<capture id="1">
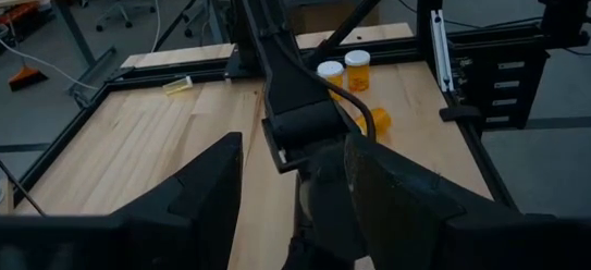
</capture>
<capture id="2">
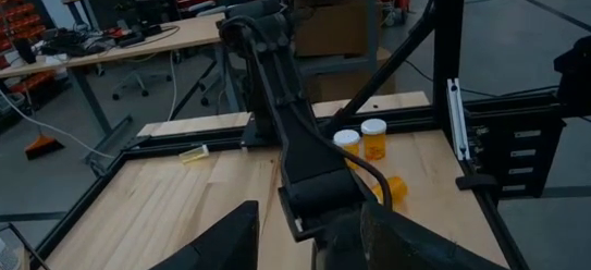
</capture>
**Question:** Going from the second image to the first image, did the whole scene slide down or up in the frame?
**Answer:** Up

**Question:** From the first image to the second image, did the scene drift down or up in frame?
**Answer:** Down

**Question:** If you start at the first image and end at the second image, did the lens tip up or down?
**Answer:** Up

